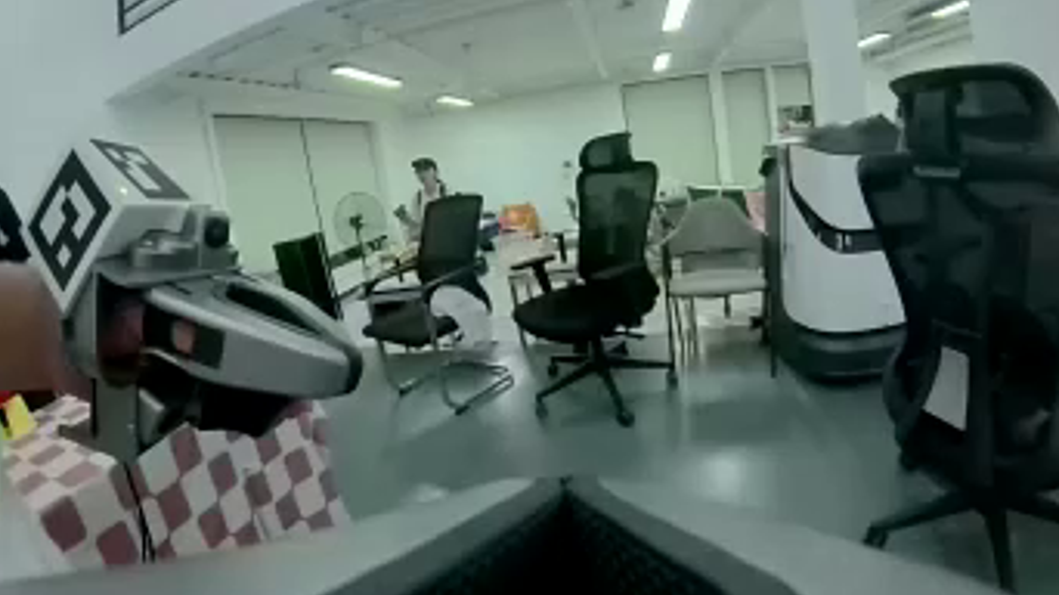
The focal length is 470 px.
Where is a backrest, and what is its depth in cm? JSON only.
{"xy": [453, 224], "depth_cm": 235.8}
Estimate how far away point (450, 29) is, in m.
4.220
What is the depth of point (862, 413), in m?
1.603
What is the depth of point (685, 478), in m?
1.489
